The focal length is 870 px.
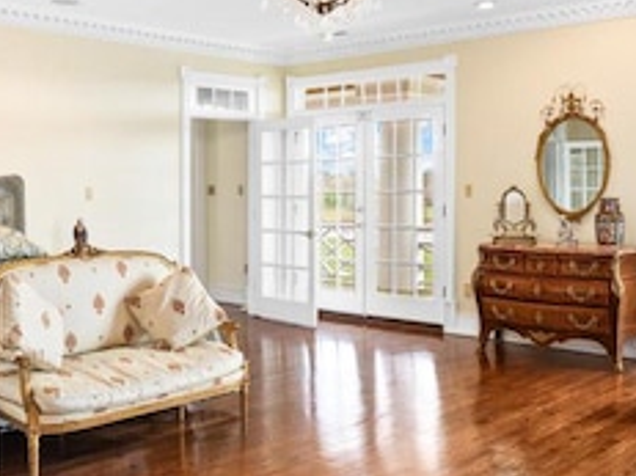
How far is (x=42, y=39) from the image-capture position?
677 cm

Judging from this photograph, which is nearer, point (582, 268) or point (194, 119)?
point (582, 268)

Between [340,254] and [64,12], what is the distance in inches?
134

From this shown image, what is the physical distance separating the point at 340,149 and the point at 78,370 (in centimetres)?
457

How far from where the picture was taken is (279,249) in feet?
27.4

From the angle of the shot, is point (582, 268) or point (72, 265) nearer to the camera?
point (72, 265)

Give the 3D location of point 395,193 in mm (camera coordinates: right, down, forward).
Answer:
(698, -418, 7965)

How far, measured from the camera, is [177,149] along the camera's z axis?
781 centimetres

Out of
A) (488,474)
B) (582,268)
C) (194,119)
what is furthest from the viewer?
(194,119)

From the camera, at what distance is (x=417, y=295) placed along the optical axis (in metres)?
7.89

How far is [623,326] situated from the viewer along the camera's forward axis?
242 inches

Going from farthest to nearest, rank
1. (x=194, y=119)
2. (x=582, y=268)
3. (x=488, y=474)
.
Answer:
(x=194, y=119)
(x=582, y=268)
(x=488, y=474)

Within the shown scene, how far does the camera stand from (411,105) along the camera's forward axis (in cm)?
771

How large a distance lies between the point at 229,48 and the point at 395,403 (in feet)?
13.9

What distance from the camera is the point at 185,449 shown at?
4.40 m

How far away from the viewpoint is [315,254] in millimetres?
7917

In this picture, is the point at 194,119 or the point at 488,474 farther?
the point at 194,119

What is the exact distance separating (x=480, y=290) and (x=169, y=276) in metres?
2.84

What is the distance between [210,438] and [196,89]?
4.21m

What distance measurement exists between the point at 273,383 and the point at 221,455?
1482 mm

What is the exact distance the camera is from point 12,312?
13.1ft

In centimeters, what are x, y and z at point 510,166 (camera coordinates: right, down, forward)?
(157, -60, 711)

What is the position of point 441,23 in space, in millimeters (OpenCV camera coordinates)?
(1036, -1821, 7235)
